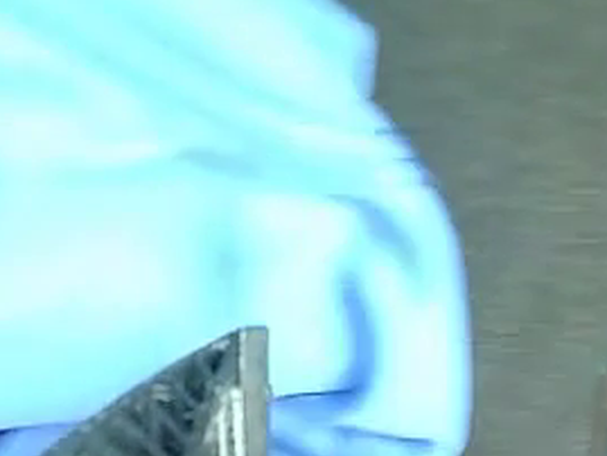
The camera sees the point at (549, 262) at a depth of 17 centimetres.
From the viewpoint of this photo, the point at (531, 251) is 17 centimetres away.
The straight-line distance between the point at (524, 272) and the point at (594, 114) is 3 centimetres.
